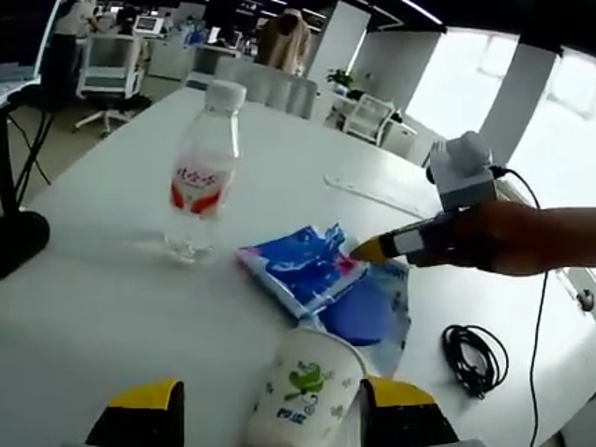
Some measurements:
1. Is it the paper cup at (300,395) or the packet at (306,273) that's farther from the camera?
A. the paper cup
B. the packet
B.
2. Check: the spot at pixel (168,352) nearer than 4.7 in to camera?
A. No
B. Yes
A.
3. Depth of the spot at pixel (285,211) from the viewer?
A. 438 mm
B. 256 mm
A.
